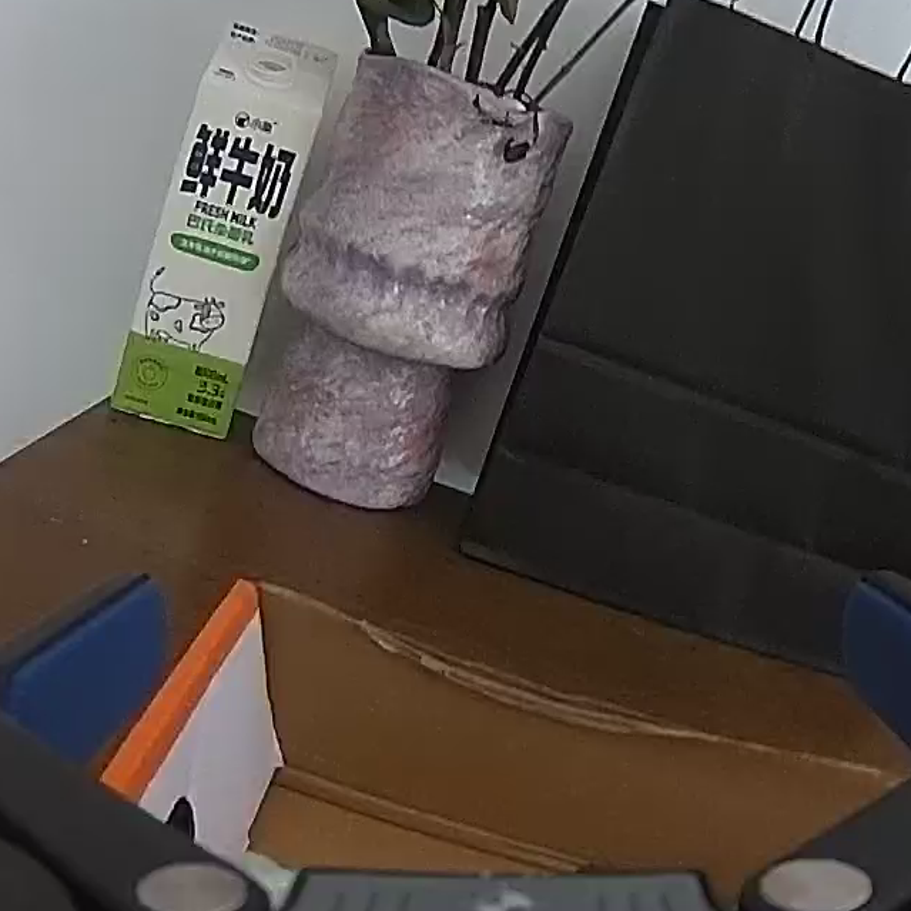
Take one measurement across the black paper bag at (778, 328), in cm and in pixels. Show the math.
True size ≈ 32.7 cm
Edge pixels: (673, 623), (872, 68)
Apparent size = sqrt((872 - 673)^2 + (623 - 68)^2) = 590 px
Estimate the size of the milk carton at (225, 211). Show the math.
True size ≈ 23.2 cm
Edge pixels: (163, 420), (278, 36)
Apparent size = sqrt((278 - 163)^2 + (420 - 36)^2) = 401 px
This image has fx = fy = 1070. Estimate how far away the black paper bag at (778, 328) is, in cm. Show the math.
Distance = focal length * true size / apparent size = 1070 * 32.7 / 590 = 59.3 cm
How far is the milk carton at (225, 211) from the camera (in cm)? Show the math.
Distance = focal length * true size / apparent size = 1070 * 23.2 / 401 = 61.9 cm
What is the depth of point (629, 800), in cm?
32.6
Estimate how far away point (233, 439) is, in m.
0.62
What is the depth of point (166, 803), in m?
0.23
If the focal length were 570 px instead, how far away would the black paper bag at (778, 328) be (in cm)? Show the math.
Distance = focal length * true size / apparent size = 570 * 32.7 / 590 = 31.6 cm
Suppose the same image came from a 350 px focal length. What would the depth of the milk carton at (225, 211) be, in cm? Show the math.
Distance = focal length * true size / apparent size = 350 * 23.2 / 401 = 20.2 cm
